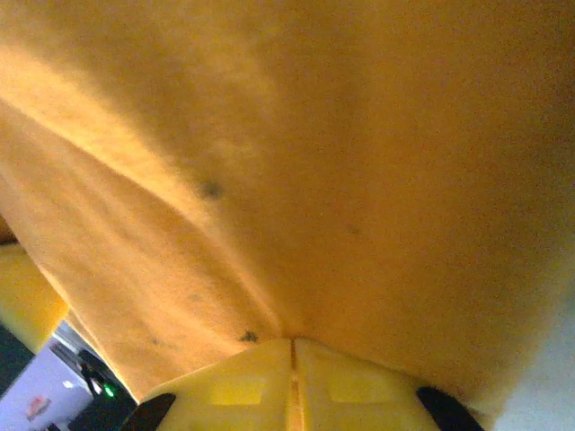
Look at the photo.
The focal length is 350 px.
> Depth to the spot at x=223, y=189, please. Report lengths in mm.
Approximately 82mm.
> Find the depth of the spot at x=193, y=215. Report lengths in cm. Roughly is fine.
Approximately 9cm.
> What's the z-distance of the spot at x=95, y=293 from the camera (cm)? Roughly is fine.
Approximately 13cm.
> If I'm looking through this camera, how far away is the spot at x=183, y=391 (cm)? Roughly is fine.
Approximately 6cm.
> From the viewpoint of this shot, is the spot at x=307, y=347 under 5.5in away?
Yes.
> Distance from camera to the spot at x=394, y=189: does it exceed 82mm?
No.
